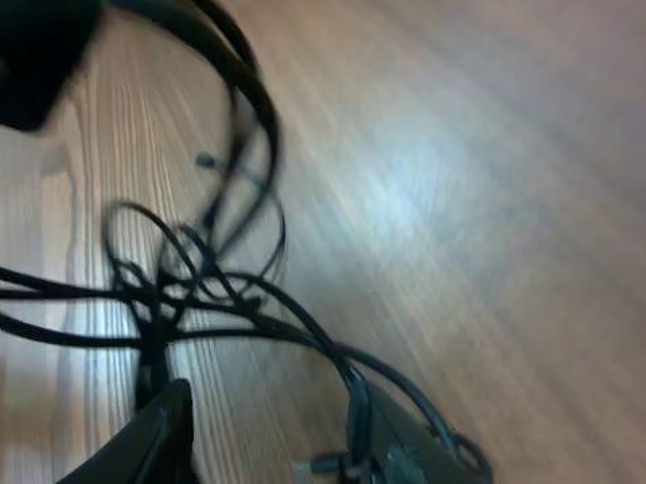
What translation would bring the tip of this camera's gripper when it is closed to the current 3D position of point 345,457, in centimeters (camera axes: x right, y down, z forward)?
(2.2, 8.8, 15.4)

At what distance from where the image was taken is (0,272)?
1.340ft

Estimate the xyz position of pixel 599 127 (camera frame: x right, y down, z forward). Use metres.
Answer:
(0.177, -0.074, 0.300)

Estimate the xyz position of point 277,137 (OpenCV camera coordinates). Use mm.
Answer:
(-40, -91, 379)

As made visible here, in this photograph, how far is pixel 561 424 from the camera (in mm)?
231

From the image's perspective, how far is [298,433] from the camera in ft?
0.859

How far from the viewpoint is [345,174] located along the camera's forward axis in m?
0.340

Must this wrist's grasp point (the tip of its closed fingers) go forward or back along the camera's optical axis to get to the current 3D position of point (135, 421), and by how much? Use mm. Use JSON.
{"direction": "back", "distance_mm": 25}

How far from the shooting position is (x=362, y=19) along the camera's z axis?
1.372 feet

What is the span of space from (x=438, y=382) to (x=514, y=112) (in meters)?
0.198

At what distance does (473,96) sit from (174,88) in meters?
0.304

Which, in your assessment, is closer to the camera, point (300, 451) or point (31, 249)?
point (300, 451)

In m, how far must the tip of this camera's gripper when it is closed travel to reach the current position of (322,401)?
0.183

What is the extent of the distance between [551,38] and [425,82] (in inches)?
3.67

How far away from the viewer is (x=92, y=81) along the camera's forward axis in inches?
20.46

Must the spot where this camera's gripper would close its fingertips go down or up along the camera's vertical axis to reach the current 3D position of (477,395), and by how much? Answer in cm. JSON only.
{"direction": "down", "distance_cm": 4.9}

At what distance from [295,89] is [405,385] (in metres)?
0.275

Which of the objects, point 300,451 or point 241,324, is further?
point 241,324

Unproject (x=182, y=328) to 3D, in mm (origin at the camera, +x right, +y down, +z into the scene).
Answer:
(-105, 65, 317)

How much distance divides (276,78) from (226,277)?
20.7 cm

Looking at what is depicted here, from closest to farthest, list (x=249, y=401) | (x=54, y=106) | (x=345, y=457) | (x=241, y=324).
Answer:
(x=54, y=106) < (x=345, y=457) < (x=249, y=401) < (x=241, y=324)

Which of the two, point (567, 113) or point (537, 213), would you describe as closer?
point (537, 213)

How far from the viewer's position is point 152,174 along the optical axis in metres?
0.406

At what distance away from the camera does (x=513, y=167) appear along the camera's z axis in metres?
0.303

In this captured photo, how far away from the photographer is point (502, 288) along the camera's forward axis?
0.883 feet

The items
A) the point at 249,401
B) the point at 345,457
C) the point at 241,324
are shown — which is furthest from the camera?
the point at 241,324

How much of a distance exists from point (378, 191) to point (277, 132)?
0.379 feet
